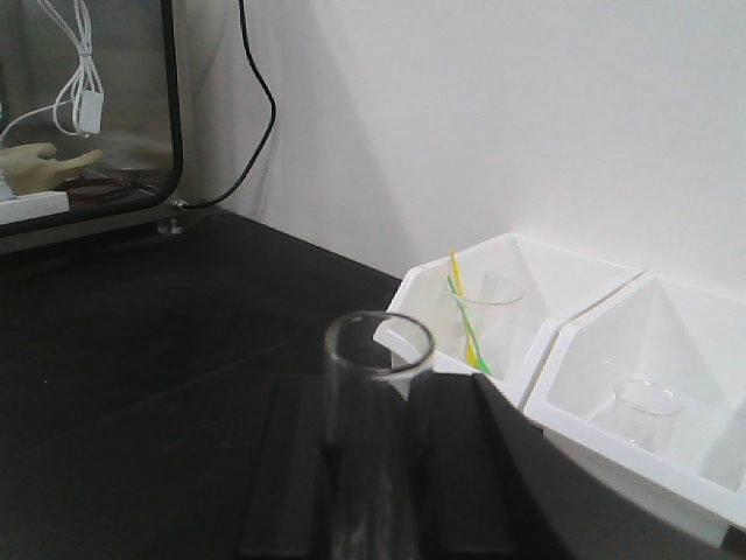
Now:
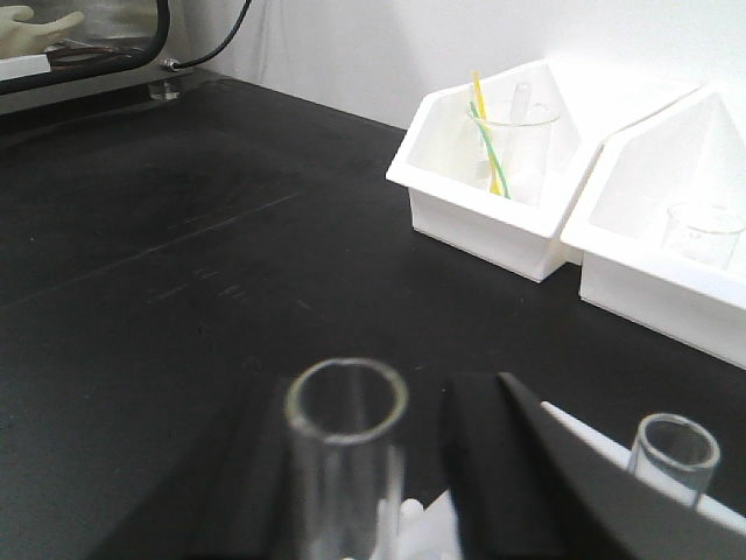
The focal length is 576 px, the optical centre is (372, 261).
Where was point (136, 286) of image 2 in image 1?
[141, 436]
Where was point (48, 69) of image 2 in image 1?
[67, 207]
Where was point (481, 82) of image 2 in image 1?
[457, 256]
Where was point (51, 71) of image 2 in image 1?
[70, 210]
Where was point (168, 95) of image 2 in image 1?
[173, 229]
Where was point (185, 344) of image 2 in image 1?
[185, 500]
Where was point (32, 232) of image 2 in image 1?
[44, 374]
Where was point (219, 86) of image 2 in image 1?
[222, 221]
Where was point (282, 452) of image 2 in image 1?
on the gripper
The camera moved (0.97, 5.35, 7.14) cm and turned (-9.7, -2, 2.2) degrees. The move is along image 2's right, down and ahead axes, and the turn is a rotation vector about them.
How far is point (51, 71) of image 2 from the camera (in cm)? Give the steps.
Match in image 1: (70, 210)
Lens distortion: small
With the camera's turn undone = (70, 210) rotated by (9.7, 2, -2.2) degrees = (84, 123)
Parallax in y = 123 - 71 = 52 px
Pixels from centre = 123 - 261 = -138 px
Depth = (focal length × move down - pixels from centre × move ahead) / parallax = (576 × 5.35 - (-138) × 7.14) / 52 = (3081.6 - (-985.32)) / 52 = 4066.92 / 52 = 78.2 cm
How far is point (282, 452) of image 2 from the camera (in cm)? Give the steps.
Match in image 1: it moves with the camera, so can't triangulate
Depth by eye ≈ 8.5 cm
